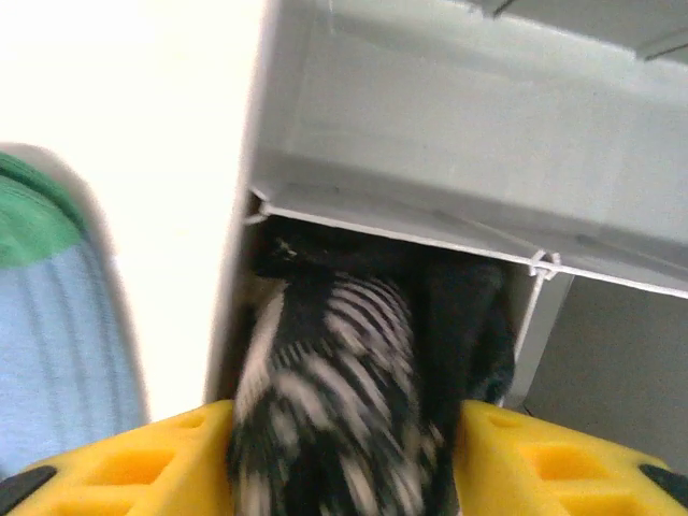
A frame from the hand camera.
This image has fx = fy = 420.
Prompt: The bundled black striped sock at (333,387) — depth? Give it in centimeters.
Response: roughly 7.6 cm

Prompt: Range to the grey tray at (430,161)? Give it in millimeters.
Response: roughly 159 mm

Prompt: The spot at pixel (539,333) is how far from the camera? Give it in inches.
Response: roughly 7.0 in

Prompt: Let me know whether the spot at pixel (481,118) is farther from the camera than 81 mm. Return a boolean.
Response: true

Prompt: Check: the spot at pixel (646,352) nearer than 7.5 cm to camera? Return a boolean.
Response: false

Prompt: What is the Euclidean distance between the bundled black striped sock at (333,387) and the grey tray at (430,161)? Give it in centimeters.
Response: roughly 10.9 cm

